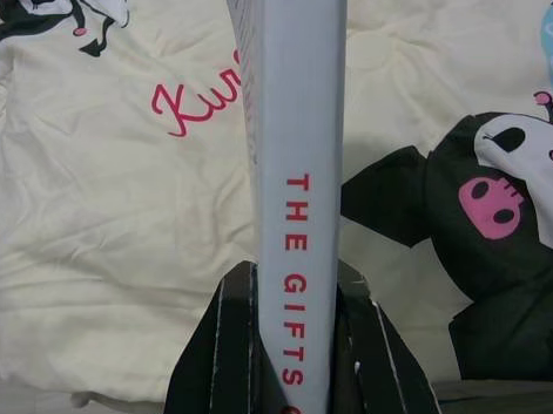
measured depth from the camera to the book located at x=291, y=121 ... 0.071m
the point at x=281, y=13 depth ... 0.070m
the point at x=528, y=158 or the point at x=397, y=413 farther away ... The point at x=528, y=158
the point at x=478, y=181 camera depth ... 0.309m
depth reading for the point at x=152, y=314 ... 0.323m
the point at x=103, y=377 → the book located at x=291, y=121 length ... 0.307m
